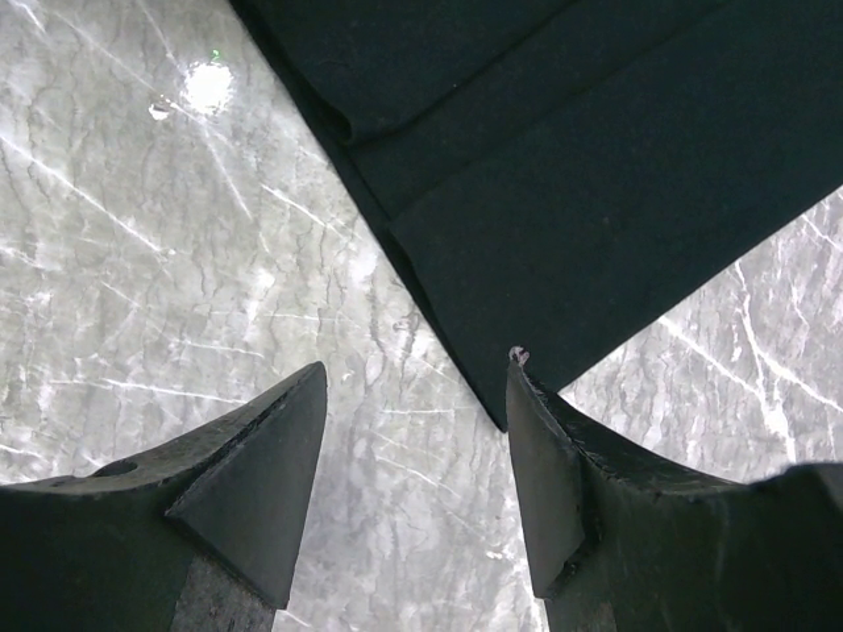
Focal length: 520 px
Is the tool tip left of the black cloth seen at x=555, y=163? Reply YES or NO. YES.
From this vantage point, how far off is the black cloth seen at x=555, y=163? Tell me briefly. Around 24.9 cm.
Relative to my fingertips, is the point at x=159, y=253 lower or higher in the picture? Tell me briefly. In the picture, the point at x=159, y=253 appears higher than the fingertips.
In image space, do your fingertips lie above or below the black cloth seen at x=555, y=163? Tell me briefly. In the photo, the fingertips are below the black cloth seen at x=555, y=163.
